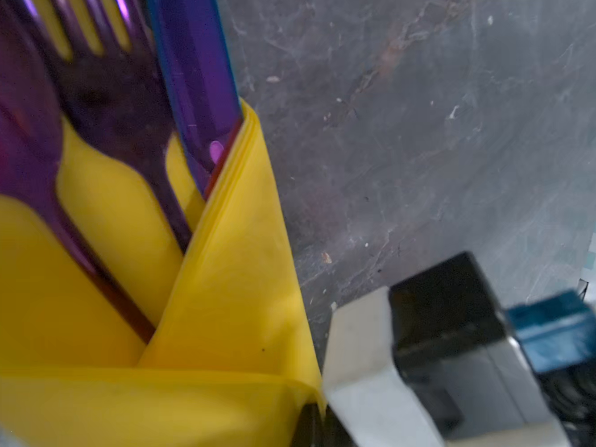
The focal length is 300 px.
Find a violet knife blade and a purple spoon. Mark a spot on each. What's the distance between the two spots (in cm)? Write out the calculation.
Violet knife blade: at (183, 14), depth ≈ 7.6 cm
Purple spoon: at (8, 128), depth ≈ 6.2 cm
Offset in the image plane ≈ 4.4 cm
Depth offset = 7.6 - 6.2 = 1.4 cm
Distance = √(offset in the image plane² + depth offset²) = √(4.4² + 1.4²) = 4.6 cm
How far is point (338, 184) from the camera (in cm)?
12.6
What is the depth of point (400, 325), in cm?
7.3
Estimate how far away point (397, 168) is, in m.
0.145
